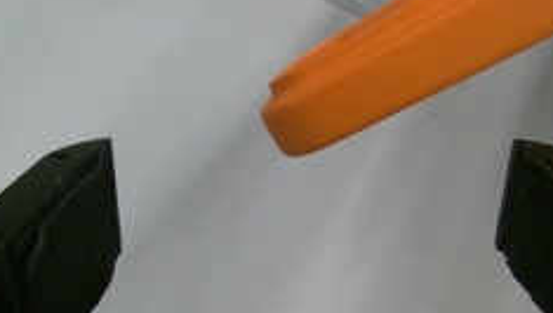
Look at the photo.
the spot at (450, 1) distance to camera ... 77 millimetres
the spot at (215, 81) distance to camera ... 304 millimetres
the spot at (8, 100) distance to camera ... 285 millimetres
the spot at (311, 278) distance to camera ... 261 millimetres
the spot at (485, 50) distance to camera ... 78 millimetres
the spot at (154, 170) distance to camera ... 276 millimetres
